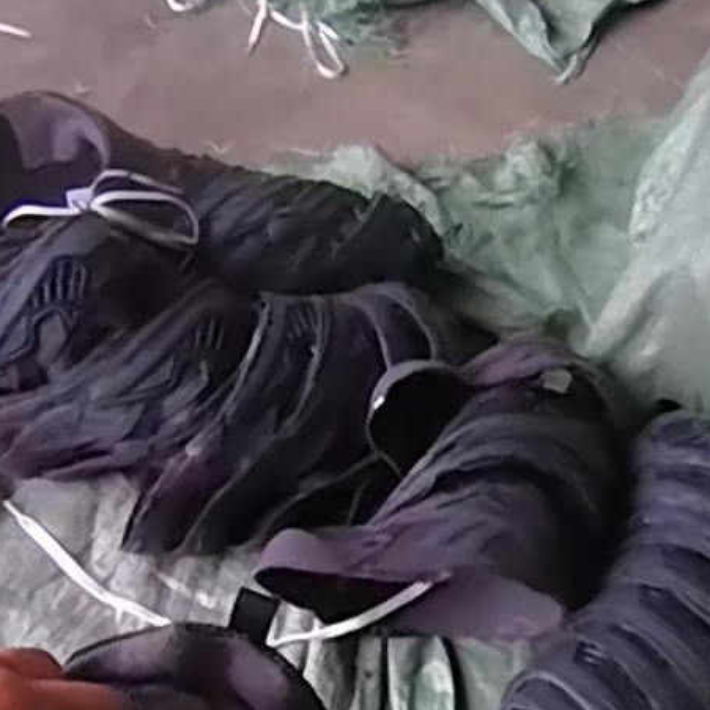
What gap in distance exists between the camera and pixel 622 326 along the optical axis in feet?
2.848

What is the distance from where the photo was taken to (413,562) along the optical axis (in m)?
0.678

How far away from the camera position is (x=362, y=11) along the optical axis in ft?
4.369

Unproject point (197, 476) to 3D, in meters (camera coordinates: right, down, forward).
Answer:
(-0.118, 0.091, 0.795)

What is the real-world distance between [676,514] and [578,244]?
40.4 centimetres

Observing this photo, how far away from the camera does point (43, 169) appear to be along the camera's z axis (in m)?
0.986

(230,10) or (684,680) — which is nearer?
(684,680)

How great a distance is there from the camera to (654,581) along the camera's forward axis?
28.16 inches

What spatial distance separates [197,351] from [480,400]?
216mm

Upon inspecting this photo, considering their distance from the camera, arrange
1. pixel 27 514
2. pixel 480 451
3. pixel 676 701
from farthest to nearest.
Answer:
1. pixel 27 514
2. pixel 480 451
3. pixel 676 701

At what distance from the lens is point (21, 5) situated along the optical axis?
136.9cm

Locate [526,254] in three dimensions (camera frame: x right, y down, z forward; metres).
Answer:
(0.176, -0.103, 1.073)

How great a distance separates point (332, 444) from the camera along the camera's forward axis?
81.6 cm

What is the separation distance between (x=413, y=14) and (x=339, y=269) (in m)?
0.578

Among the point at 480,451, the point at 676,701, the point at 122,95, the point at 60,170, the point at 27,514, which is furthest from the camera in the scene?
the point at 122,95

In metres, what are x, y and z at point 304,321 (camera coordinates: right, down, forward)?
(-0.039, -0.026, 0.819)

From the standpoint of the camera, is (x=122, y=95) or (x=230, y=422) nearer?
(x=230, y=422)

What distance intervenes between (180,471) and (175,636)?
1.361 ft

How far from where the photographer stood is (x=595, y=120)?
122.2cm

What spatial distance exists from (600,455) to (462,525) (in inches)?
5.48

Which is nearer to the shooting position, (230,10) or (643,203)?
(643,203)

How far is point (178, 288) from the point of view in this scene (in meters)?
0.800

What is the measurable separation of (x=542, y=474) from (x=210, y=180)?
0.401 m
